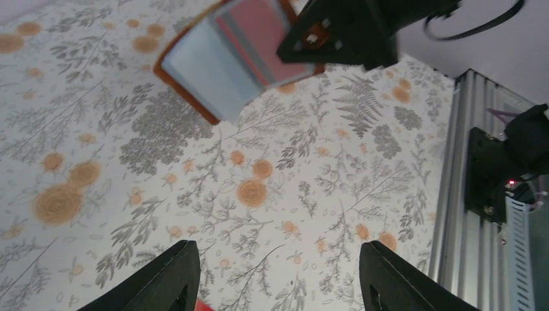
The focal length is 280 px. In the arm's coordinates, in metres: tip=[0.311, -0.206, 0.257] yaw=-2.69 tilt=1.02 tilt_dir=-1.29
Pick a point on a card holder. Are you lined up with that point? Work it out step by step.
Card holder: at (220, 66)
Going straight down, the gripper lands at: (221, 306)
Error right in the image: about -0.034 m
Error up in the image: about 0.209 m
Image right, in the arm's axes = (cos(yaw), sin(yaw)) = (cos(-2.69), sin(-2.69)) = (-0.900, -0.436)
Image up, in the arm's axes = (-sin(yaw), cos(yaw)) = (0.436, -0.900)
Move = error right * image right + error up * image up = -0.034 * (-0.900, -0.436) + 0.209 * (0.436, -0.900) = (0.122, -0.173) m
Target = tip + move = (0.311, -0.206) + (0.122, -0.173) = (0.433, -0.379) m
Length of the move = sqrt(0.122^2 + (-0.173)^2) = 0.212 m
Lined up (within 0.02 m)? 0.212 >= 0.02, so no
